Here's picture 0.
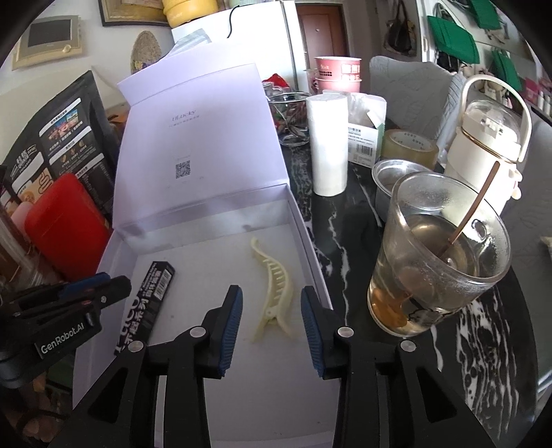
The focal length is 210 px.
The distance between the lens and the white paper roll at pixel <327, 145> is 225 mm.
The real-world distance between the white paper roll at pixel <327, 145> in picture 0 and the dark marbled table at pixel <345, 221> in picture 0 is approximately 92 mm.
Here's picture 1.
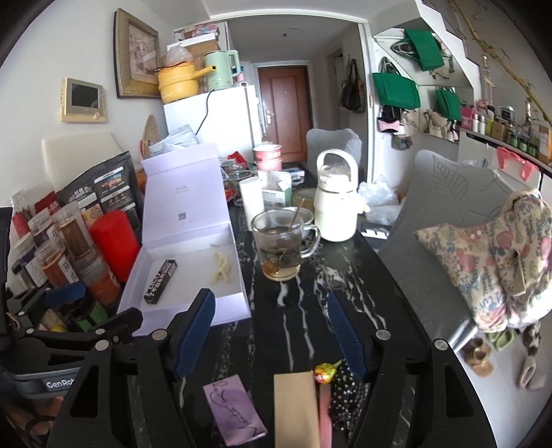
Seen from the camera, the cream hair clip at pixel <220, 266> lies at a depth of 408 mm.
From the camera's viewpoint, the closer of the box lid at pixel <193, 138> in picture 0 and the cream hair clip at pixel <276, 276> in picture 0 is the cream hair clip.
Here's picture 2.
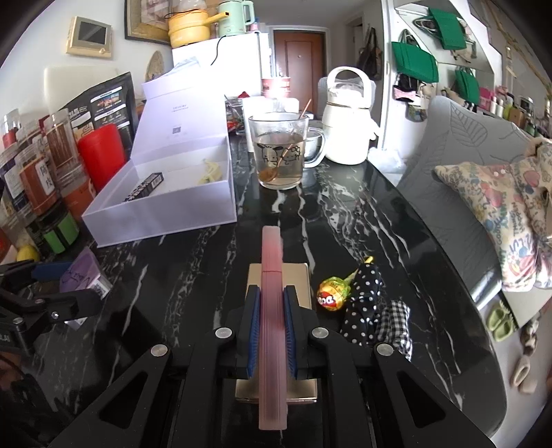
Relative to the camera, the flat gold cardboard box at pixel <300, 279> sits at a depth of 147 mm.
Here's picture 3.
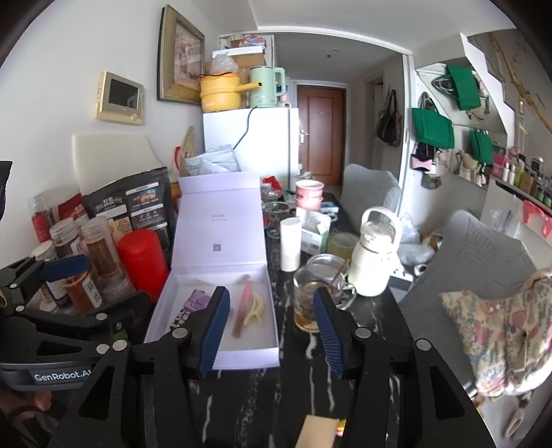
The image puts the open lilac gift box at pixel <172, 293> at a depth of 427 mm.
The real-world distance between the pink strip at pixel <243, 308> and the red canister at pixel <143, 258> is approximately 226 mm.
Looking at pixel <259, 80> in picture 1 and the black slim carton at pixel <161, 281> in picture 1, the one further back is pixel <259, 80> in picture 1.
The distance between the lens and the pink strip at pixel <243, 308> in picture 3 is 393 mm.
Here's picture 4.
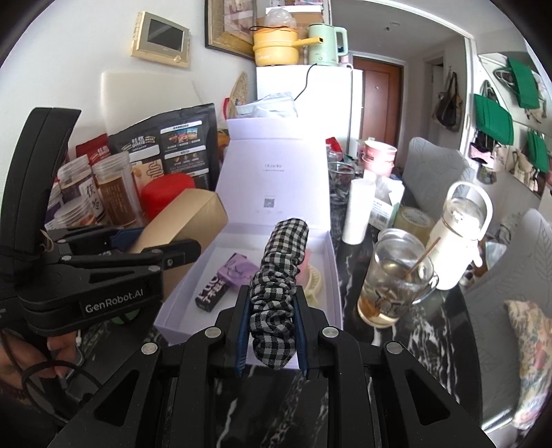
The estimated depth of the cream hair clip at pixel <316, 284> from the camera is 306 mm.
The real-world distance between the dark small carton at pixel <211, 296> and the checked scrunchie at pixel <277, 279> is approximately 214 mm.
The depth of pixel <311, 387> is 202 mm.
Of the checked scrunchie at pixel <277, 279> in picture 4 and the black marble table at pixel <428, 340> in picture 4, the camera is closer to the checked scrunchie.
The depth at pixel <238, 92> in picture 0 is 234 mm.
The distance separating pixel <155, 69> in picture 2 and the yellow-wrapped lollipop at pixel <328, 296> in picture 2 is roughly 895 mm.
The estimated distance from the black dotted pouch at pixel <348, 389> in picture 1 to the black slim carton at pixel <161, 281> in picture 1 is 373 mm.
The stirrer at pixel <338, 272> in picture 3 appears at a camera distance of 353 mm.
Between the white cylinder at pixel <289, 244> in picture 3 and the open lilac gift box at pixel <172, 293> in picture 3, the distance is 294 mm.
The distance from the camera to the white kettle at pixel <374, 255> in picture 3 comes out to 386 mm.
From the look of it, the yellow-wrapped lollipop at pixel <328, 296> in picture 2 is 153 mm from the camera.
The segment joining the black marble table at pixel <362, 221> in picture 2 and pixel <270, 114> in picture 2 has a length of 215 mm.
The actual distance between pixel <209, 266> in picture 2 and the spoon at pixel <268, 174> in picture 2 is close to 163 mm.
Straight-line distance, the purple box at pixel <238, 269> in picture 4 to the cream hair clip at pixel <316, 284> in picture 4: 120 mm.
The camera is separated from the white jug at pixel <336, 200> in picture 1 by 405 mm.
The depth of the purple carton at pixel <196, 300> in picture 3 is 392 mm.
